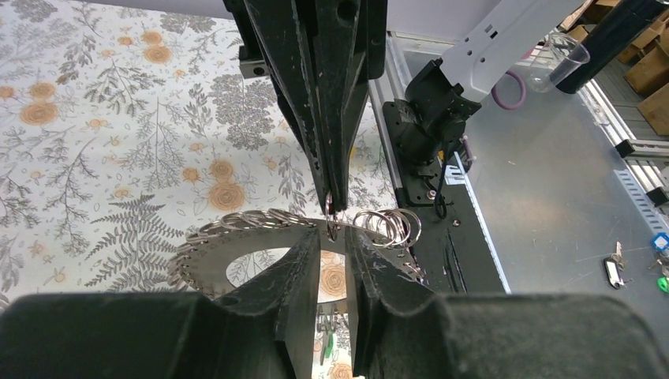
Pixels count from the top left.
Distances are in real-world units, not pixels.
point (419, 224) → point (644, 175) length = 53.5 cm
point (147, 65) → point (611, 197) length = 81.6 cm
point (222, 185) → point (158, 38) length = 30.1 cm
